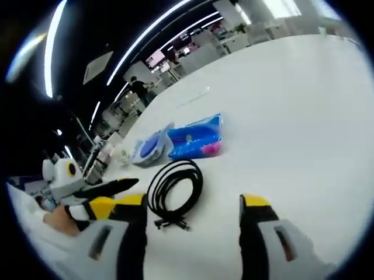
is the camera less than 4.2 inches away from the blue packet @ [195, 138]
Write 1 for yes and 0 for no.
0

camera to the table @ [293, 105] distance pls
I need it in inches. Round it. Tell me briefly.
Estimated at 6 inches.

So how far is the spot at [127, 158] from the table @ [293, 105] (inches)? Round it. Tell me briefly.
Close to 21 inches.

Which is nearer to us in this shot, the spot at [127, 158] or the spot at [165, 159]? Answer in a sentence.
The nearer one is the spot at [165, 159].

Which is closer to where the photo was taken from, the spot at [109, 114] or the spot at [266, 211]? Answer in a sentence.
The nearer one is the spot at [266, 211].

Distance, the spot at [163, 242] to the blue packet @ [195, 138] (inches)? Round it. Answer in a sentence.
It comes to 8 inches.

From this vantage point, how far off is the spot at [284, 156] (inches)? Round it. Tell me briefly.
5 inches, roughly.

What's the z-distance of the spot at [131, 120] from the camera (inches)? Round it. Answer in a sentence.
Its depth is about 195 inches.

